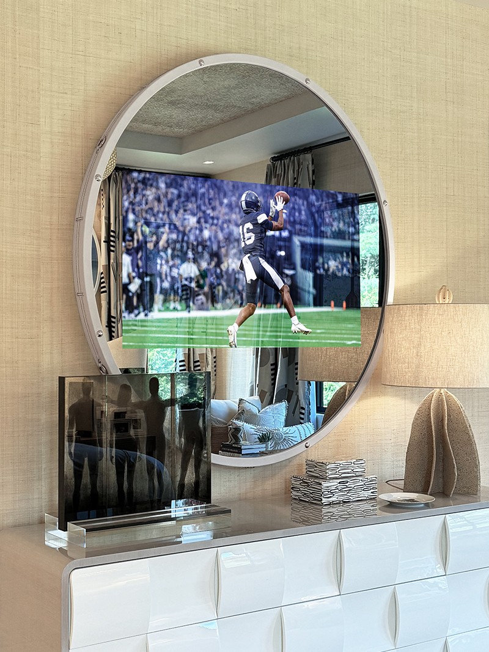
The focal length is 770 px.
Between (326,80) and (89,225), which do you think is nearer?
(89,225)

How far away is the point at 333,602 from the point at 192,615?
33 cm

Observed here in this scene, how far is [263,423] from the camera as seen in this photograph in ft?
6.20

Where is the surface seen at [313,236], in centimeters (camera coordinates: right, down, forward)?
(18, -23, 200)

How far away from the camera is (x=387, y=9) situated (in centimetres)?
219

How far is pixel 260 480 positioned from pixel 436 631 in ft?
1.77

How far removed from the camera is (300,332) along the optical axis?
1.97 m

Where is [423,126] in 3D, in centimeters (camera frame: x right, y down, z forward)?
(53, -59, 226)

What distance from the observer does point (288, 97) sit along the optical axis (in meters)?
1.95

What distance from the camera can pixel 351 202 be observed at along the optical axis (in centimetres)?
208

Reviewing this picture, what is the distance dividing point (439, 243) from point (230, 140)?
782 mm

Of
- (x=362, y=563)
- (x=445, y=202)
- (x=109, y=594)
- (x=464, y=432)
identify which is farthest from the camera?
(x=445, y=202)

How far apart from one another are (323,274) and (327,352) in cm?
21

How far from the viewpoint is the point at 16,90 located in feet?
5.37

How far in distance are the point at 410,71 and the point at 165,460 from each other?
4.53ft

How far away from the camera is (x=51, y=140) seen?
168cm

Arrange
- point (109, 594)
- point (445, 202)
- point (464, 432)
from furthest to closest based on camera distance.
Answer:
point (445, 202) > point (464, 432) > point (109, 594)

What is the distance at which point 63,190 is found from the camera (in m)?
1.69

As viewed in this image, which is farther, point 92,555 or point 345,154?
point 345,154

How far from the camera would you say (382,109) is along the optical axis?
2.18m

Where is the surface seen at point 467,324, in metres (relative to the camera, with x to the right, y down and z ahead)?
(0.57, 0.00, 1.94)

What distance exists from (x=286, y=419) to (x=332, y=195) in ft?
2.00

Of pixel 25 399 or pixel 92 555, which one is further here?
pixel 25 399
